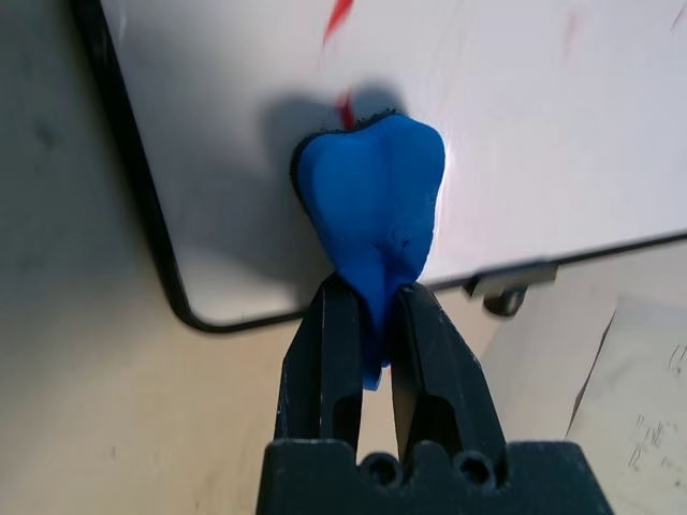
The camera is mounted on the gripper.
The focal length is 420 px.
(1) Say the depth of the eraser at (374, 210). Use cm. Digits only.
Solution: 10.1
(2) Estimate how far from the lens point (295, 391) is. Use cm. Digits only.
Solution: 7.9
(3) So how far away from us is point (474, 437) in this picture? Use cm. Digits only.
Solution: 7.1
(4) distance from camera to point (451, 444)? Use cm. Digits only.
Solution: 7.4
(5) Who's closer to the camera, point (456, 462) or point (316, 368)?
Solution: point (456, 462)
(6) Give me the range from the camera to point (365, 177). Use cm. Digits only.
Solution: 9.7
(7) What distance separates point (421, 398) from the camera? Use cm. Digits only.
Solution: 8.0
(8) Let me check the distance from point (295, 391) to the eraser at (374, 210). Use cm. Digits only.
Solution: 4.5
